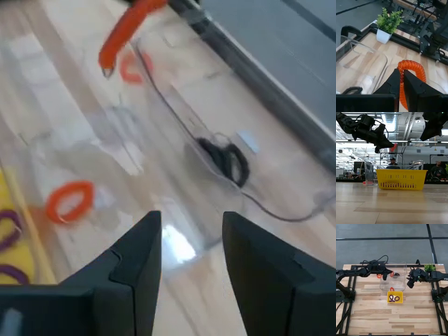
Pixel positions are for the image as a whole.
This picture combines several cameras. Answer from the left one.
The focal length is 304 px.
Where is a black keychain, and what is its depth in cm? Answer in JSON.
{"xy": [226, 160], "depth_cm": 36.1}
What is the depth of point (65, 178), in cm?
36.1
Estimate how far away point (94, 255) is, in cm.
31.9
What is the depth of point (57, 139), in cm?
38.6
